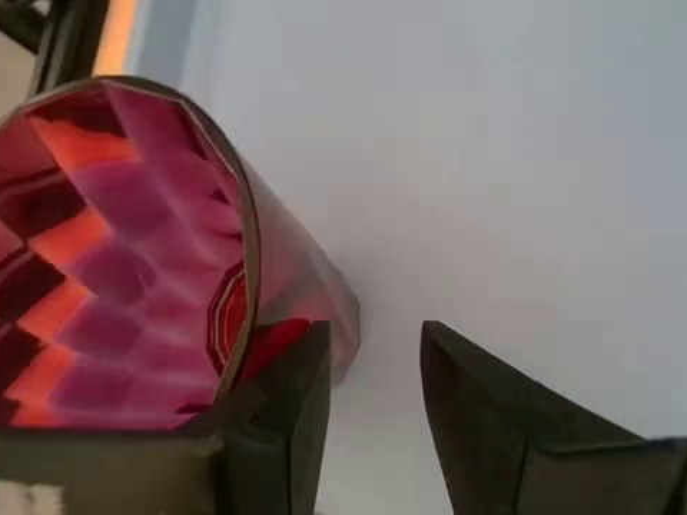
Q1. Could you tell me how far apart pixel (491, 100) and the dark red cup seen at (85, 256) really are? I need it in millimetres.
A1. They're about 152 millimetres apart.

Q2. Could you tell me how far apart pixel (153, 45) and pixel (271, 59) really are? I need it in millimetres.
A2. They're about 63 millimetres apart.

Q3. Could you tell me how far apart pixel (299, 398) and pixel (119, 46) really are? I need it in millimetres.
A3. They're about 248 millimetres apart.

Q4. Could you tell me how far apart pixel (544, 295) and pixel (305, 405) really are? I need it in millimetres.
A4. They're about 120 millimetres apart.

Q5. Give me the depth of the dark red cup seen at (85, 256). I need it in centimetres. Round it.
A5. 13 centimetres, roughly.

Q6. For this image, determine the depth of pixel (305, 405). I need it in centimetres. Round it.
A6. About 7 centimetres.

